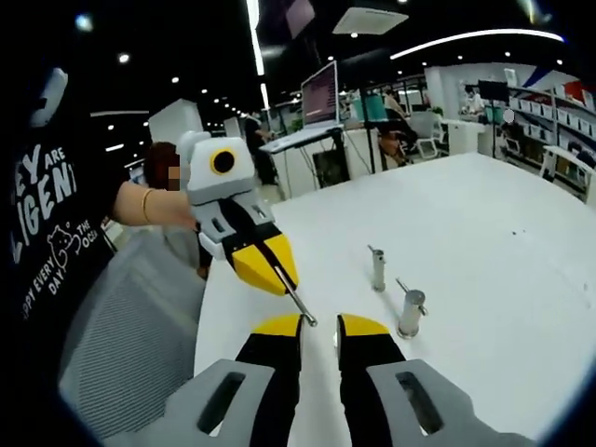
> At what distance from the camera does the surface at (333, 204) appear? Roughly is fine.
Depth: 50 cm.
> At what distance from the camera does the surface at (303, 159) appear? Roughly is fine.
Depth: 200 cm.
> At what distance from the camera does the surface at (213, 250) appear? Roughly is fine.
Depth: 15 cm.
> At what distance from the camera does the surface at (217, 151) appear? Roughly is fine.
Depth: 16 cm.
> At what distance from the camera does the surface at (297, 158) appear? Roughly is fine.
Depth: 198 cm.
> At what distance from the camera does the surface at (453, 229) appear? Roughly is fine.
Depth: 30 cm.
